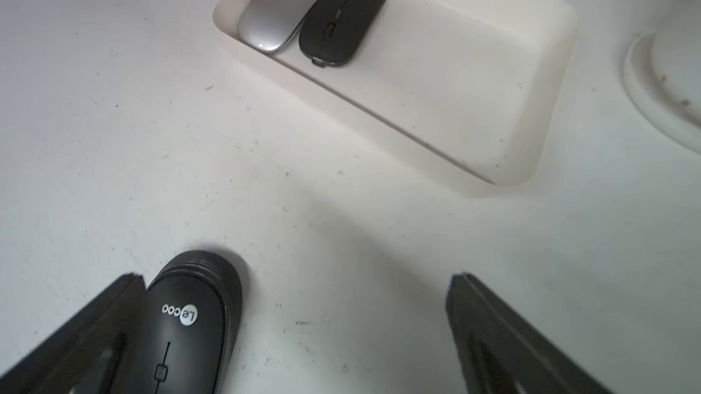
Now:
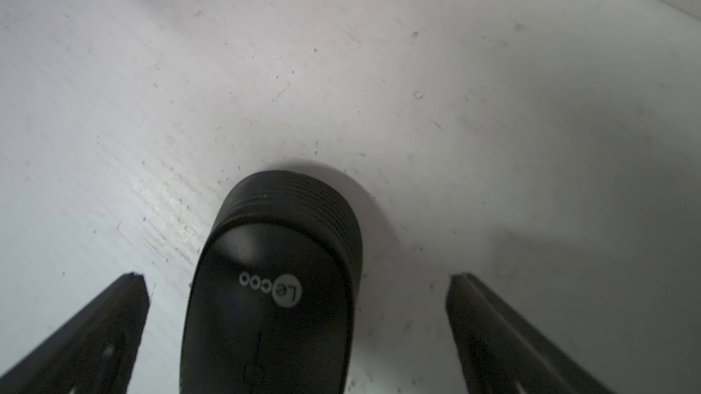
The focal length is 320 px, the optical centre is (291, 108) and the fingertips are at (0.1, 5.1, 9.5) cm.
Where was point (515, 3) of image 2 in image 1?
[338, 160]
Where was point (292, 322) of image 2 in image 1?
[189, 334]
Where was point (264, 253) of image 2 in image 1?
[179, 292]
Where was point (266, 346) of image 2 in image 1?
[172, 350]
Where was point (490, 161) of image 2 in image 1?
[322, 249]
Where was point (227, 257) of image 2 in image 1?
[158, 295]
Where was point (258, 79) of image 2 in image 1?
[195, 197]
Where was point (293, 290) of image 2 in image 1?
[192, 314]
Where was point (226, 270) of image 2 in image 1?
[156, 303]
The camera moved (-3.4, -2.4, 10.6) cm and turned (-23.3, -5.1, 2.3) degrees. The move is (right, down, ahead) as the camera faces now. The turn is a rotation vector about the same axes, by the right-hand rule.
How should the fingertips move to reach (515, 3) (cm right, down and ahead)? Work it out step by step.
Same point in image 1: (338, 160)
Lens distortion: small
With the camera's turn undone = (338, 160) rotated by (23.3, 5.1, -2.3) degrees = (369, 25)
Parallax in x = 369 - 515 = -146 px
Pixels from centre = 369 - 291 = 78 px
Depth = (focal length · move right - pixels from centre · move ahead) / parallax = (320 · (-3.4) - 78 · 10.6) / (-146) = (-1088 - 826.8) / (-146) = -1914.8 / (-146) = 13.1 cm
Right of the camera ≈ 9.1 cm
Down from the camera ≈ -4.1 cm
Offset = (right, down, depth) - fingertips = (9.1, -4.1, 13.1) - (0.1, 5.1, 9.5) = (9.0, -9.2, 3.6) cm
Is that point where the fingertips would close? no
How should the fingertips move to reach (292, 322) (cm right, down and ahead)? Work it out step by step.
Same point in image 1: (189, 334)
Lens distortion: small
With the camera's turn undone = (189, 334) rotated by (23.3, 5.1, -2.3) degrees = (239, 176)
Parallax in y = 176 - 322 = -146 px
Pixels from centre = 176 - 108 = 68 px
Depth = (focal length · move down - pixels from centre · move ahead) / parallax = (320 · (-2.4) - 68 · 10.6) / (-146) = (-768 - 720.8) / (-146) = -1488.8 / (-146) = 10.2 cm
Right of the camera ≈ 0.0 cm
Down from the camera ≈ 6.4 cm
Offset = (right, down, depth) - fingertips = (0.0, 6.4, 10.2) - (0.1, 5.1, 9.5) = (-0.1, 1.3, 0.7) cm
Is that point where the fingertips would close? maybe
